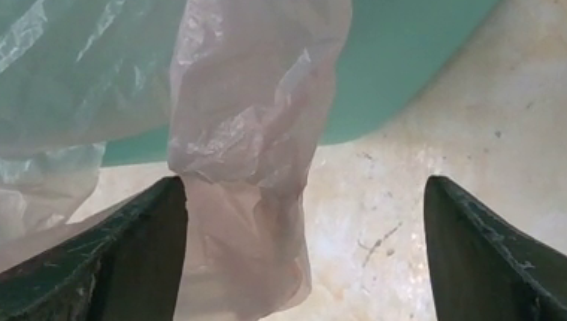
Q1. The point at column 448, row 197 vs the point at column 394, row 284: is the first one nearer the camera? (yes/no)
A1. yes

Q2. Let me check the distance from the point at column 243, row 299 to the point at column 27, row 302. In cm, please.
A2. 9.4

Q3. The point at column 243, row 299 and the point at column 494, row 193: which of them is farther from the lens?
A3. point at column 494, row 193

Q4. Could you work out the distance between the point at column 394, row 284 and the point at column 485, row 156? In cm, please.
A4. 7.7

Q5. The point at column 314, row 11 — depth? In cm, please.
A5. 14.2

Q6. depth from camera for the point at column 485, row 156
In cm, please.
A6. 27.4

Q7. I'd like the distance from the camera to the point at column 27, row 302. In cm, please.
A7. 8.1

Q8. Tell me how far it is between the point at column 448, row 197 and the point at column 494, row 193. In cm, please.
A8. 15.6

